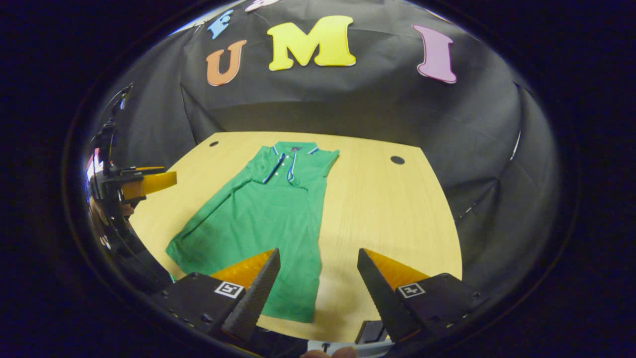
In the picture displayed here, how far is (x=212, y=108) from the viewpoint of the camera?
655 millimetres

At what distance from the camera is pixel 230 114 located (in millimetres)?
671

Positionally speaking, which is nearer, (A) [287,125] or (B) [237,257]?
(B) [237,257]

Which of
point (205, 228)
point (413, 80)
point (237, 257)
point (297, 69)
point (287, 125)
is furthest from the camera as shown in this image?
point (287, 125)

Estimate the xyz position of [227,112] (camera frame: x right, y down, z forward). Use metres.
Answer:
(-0.484, -0.427, 0.665)

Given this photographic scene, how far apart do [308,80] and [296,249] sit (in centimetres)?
61.7

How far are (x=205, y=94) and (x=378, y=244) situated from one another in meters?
1.096

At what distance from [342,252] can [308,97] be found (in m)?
0.595

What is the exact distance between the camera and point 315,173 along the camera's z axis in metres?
0.471

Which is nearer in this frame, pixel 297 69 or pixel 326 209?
pixel 326 209

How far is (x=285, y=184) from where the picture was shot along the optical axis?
1.437ft

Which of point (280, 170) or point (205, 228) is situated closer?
point (205, 228)

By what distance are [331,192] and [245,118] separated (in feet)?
2.048

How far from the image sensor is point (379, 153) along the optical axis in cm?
57.0

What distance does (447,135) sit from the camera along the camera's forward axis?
0.466m

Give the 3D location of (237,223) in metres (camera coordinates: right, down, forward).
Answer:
(-0.191, 0.108, 0.328)

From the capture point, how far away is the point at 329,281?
240 mm

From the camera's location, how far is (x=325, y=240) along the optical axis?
0.309 m

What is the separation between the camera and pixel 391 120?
1.762 ft

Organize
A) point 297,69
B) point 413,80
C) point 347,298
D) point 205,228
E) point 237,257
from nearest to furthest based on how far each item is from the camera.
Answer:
point 347,298
point 237,257
point 205,228
point 413,80
point 297,69

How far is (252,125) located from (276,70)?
1.144 ft

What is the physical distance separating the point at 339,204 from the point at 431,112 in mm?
535

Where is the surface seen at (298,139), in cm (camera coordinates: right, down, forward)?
(-8.6, -20.9, 65.5)
